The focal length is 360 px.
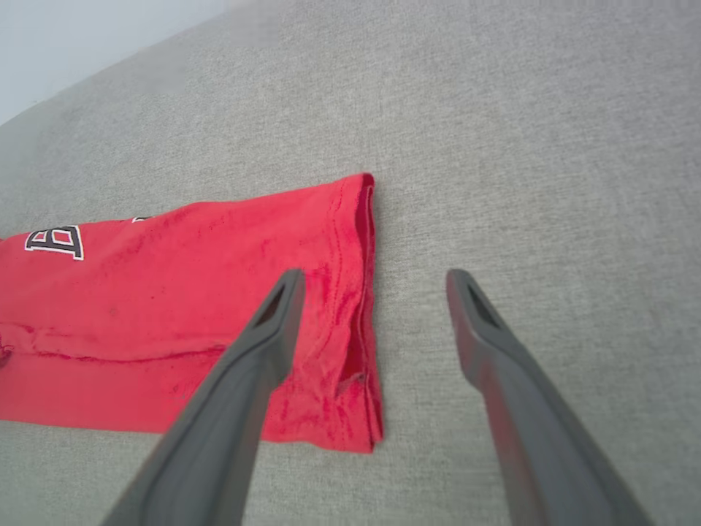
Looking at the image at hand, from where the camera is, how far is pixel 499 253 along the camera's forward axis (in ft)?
0.559

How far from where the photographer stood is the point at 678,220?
0.147 m

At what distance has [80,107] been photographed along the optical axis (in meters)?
0.421

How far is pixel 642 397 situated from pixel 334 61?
10.78 inches

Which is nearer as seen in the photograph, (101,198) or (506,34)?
(506,34)

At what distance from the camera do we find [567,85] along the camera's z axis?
0.188 meters

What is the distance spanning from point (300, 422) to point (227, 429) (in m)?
0.118

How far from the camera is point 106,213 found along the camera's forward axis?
296 mm

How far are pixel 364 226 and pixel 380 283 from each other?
0.031 m

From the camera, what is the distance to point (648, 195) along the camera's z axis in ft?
0.506

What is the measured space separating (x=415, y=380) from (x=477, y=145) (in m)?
0.130

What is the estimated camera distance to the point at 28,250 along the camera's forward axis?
291 millimetres

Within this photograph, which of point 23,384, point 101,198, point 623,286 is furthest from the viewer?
point 101,198

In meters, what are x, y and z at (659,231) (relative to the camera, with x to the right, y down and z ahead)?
(0.138, -0.014, 0.149)

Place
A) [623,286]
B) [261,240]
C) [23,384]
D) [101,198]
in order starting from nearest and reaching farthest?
[623,286] → [261,240] → [23,384] → [101,198]

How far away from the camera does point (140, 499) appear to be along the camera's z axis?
2.10 inches

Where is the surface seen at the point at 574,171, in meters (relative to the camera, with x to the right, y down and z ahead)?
(0.111, -0.046, 0.170)

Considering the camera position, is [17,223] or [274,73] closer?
[274,73]

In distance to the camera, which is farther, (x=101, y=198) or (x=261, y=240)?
(x=101, y=198)

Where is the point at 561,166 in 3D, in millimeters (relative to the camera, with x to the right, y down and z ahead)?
(106, -49, 173)

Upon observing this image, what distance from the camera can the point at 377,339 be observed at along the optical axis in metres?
0.180

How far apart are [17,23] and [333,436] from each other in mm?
858

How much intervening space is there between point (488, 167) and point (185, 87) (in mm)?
292
